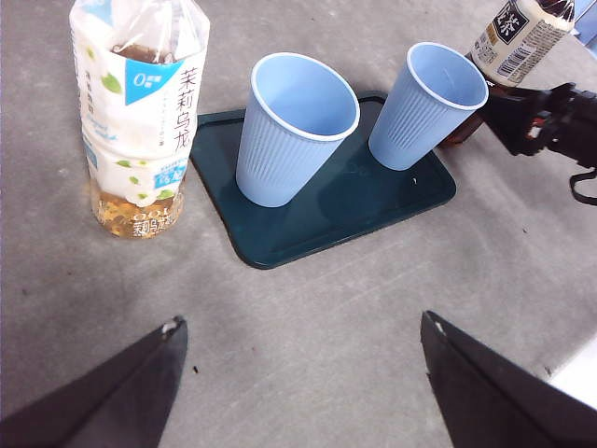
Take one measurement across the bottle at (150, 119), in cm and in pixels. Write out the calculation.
Actual span ≈ 6.2 cm
Opposite edges: (81, 119), (196, 119)
Span in pixels = 196 - 81 = 115 px
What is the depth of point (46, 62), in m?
0.38
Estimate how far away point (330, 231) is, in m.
0.39
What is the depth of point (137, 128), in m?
0.22
